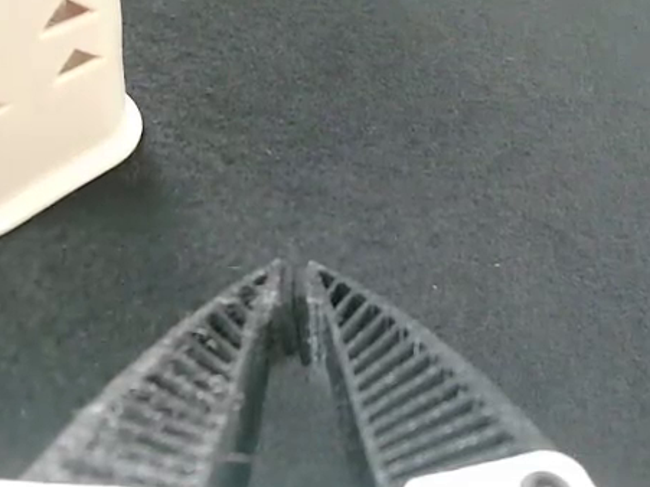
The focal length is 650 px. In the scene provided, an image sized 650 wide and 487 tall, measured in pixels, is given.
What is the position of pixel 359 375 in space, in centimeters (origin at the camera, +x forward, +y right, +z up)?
(10.6, 0.6, -2.1)

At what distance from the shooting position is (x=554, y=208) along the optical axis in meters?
0.234

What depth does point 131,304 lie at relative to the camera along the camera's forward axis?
188mm

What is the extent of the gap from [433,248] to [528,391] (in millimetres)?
52

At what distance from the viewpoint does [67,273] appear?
0.620 ft

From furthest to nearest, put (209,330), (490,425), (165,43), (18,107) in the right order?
1. (165,43)
2. (18,107)
3. (209,330)
4. (490,425)

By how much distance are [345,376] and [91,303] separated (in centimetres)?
10.5

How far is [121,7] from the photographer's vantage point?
9.58 inches

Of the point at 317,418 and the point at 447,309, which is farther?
the point at 447,309

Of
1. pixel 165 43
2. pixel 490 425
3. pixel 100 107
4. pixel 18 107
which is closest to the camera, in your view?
pixel 490 425

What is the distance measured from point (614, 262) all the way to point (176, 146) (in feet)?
0.509

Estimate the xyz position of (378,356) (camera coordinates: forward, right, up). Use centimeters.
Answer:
(11.0, 0.9, -1.9)

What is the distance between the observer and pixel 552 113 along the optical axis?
0.846 ft

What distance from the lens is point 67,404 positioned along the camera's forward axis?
0.564 feet

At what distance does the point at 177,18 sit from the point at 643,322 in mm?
198

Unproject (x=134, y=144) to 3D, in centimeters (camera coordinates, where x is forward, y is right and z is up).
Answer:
(21.3, -6.2, 3.2)

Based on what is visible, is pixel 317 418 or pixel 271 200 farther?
pixel 271 200

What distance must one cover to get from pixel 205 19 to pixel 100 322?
0.414ft

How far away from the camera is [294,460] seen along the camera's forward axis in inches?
6.89

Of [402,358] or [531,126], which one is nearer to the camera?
[402,358]

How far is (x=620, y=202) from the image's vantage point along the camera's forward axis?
0.241 metres

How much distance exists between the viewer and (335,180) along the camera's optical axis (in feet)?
0.728

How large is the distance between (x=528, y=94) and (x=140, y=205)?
0.159m
